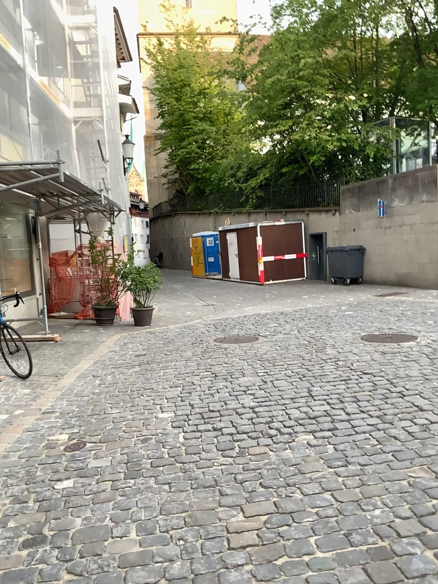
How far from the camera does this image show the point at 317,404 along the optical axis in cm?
433

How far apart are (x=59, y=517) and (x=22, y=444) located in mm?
1222

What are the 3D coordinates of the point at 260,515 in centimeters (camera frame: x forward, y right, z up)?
(263, 22, -122)

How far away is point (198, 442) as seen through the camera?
12.0 feet

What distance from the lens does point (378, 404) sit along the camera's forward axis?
166 inches

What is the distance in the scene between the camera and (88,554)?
2.41 m

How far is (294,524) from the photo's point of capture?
99.6 inches

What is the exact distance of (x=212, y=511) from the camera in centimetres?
271

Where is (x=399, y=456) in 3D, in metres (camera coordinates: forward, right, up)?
(3.20, 1.18, -1.09)

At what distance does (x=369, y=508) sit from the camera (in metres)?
2.62

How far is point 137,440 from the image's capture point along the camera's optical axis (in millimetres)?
3744

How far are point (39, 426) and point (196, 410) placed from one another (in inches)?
53.0

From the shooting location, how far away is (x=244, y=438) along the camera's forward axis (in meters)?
3.68

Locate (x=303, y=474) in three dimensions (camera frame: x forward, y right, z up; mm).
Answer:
(3051, 523, -1154)
